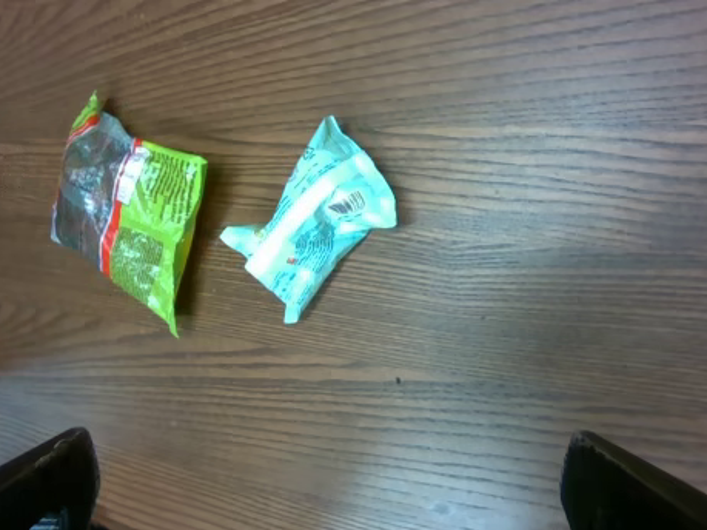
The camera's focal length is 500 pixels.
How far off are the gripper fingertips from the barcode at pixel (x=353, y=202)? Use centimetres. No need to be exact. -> 24
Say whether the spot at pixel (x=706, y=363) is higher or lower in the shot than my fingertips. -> higher
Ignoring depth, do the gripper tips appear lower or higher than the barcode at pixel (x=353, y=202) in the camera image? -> lower
